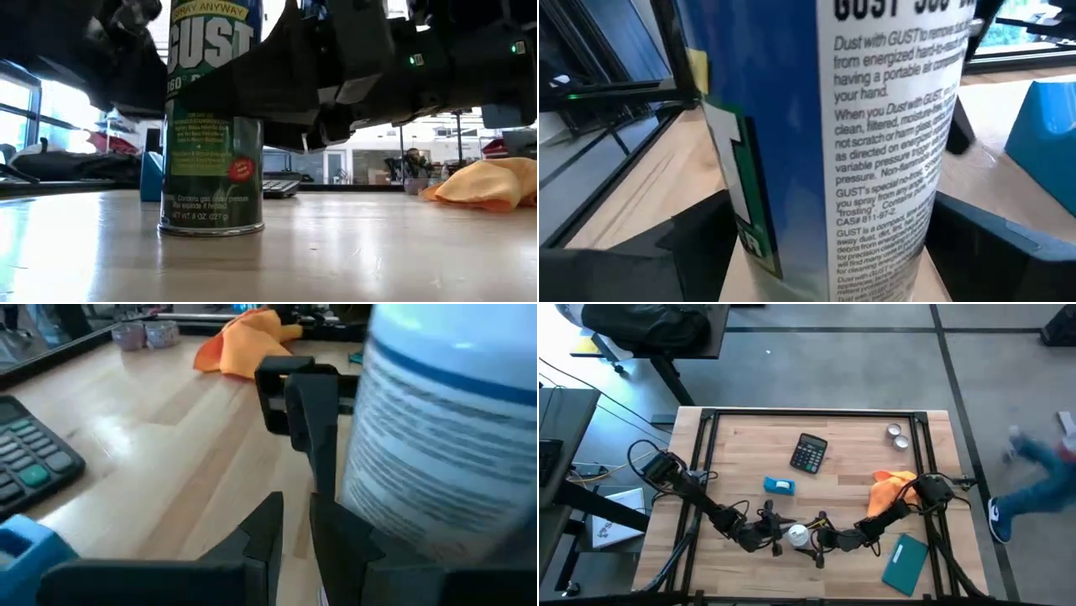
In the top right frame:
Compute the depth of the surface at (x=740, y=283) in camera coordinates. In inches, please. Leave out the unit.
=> 6.3
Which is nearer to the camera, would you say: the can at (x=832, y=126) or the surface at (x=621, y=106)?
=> can at (x=832, y=126)
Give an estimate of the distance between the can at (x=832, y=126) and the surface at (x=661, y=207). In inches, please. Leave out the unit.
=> 9.0
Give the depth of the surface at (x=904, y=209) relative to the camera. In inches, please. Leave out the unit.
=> 2.5
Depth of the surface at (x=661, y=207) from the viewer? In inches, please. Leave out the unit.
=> 9.1
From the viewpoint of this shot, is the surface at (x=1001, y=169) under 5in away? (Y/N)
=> N
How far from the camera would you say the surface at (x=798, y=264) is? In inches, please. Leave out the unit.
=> 2.7
